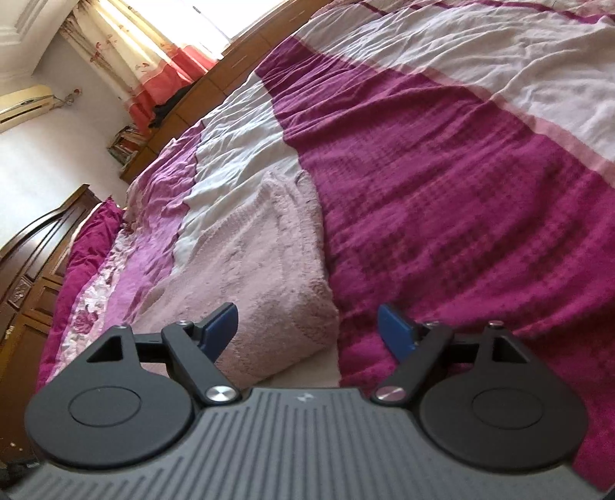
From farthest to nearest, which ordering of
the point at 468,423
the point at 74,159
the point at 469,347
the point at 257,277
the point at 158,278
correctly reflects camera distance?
the point at 74,159 > the point at 158,278 > the point at 257,277 > the point at 469,347 > the point at 468,423

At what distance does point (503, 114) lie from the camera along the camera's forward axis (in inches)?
6.18

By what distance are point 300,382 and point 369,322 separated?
0.054 m

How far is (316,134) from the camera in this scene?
13.26 inches

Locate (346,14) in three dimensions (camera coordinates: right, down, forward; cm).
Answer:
(11.5, -65.3, 63.6)

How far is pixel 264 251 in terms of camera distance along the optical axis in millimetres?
248

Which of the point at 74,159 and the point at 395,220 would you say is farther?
the point at 74,159

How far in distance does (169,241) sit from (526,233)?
0.597 meters

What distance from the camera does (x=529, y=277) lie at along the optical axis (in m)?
0.100

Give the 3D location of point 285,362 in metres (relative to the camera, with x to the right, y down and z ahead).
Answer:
(-0.014, 0.075, 0.165)

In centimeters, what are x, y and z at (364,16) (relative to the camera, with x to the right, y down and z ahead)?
(15.9, -61.9, 60.7)

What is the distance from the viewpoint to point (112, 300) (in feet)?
2.219

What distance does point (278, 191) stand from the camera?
0.945ft

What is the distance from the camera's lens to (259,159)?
41.7 cm

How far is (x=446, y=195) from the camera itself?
16.2cm

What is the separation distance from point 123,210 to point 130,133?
4.717ft

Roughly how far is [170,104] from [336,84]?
2.167m

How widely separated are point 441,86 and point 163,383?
28.1cm

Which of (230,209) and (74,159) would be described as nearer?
(230,209)

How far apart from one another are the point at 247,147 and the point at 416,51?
0.380 meters

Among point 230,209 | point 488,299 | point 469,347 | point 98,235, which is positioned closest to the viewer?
point 469,347

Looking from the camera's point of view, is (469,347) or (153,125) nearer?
(469,347)

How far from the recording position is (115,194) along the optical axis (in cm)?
206.5
